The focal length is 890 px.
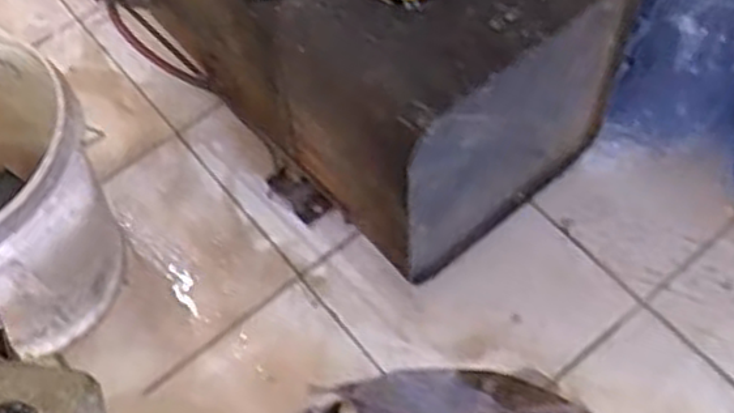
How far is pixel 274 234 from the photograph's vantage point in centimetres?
117.8

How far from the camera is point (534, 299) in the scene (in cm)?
112.0

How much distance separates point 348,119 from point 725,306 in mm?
536

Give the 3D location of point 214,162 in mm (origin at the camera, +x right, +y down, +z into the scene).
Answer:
(-215, -63, 1234)

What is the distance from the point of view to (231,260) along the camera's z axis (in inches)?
45.80

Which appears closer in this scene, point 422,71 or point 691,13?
point 422,71

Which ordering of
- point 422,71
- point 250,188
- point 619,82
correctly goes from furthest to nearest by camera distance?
point 250,188 > point 619,82 > point 422,71

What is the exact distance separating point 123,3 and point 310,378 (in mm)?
558

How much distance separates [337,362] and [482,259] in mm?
224

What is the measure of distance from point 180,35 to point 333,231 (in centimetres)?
33.0

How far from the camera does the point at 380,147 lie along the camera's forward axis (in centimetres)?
87.2

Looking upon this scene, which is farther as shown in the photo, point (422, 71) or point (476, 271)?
point (476, 271)

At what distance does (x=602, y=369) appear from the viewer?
3.518 feet

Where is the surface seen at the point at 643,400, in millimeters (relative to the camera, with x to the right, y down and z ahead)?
(311, 217, 1048)

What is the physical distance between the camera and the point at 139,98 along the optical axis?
4.257ft

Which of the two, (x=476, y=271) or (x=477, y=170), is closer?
(x=477, y=170)

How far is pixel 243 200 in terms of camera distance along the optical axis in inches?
47.39

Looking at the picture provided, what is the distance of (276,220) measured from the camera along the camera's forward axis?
1.184 m

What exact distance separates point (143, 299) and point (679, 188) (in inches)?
27.63

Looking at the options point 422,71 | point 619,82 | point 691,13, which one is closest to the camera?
point 422,71

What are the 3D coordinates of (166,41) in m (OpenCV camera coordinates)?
(-0.273, -0.225, 1.173)

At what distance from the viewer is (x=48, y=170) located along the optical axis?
86.6 cm

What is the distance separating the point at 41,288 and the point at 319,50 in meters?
0.404
